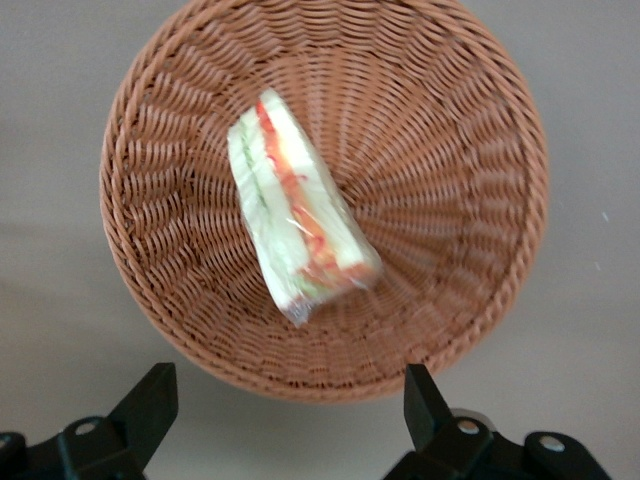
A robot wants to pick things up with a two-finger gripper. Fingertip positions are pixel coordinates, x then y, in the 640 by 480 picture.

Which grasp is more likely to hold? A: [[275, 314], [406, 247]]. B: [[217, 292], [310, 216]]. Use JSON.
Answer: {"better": "A", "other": "slips"}

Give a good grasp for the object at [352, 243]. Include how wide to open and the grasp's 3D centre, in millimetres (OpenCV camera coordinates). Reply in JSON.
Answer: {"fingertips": [[250, 268], [349, 191]], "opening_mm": 69, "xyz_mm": [-13, -7, 208]}

